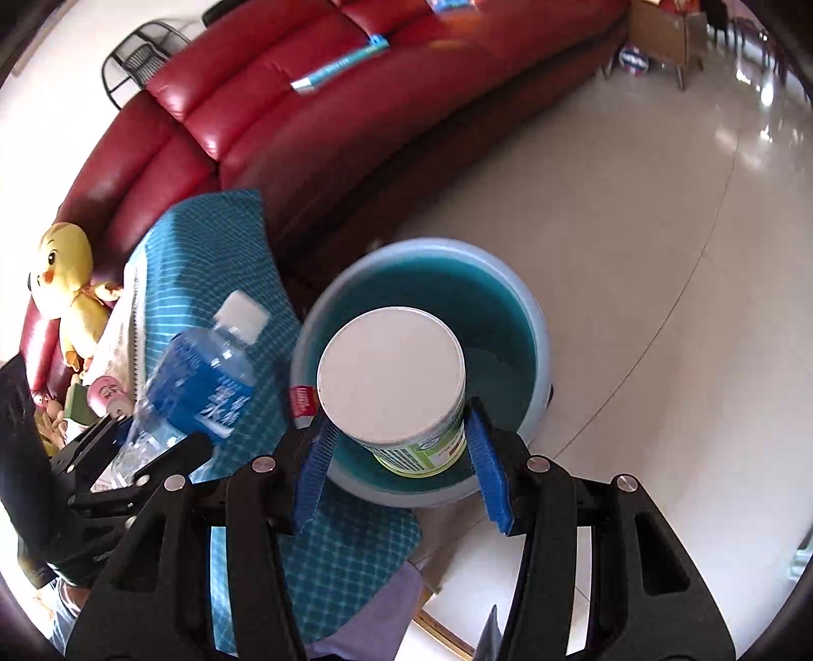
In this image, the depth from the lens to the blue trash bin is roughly 30.2 centimeters.
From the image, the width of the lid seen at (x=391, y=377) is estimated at 5.1 centimeters.
